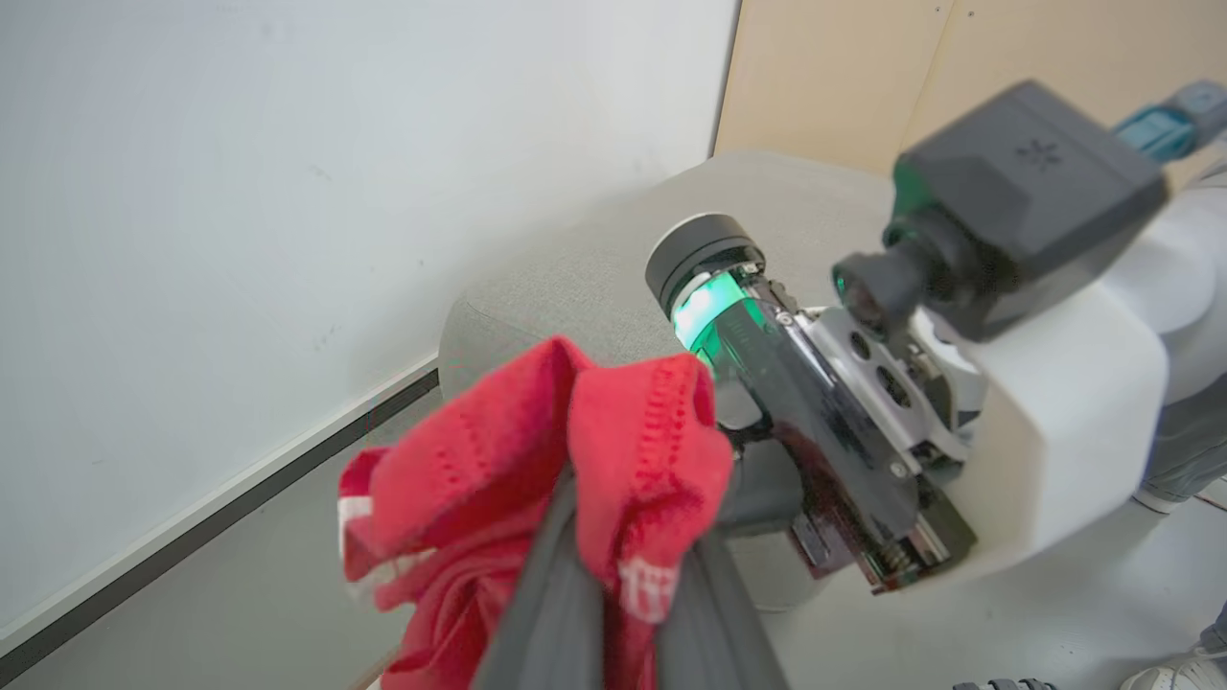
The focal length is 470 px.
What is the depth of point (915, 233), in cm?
8.7
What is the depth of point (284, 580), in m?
0.642
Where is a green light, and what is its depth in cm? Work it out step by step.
Pixel: (717, 293)
Endpoints: (677, 335), (735, 279)
Size in pixels = √((735 - 677)² + (335 - 279)²) = 81 px
Physical size ≈ 2.9 cm
Depth = focal length × physical size / size in pixels = 470 × 2.9 / 81 = 16.8 cm
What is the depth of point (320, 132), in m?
0.588
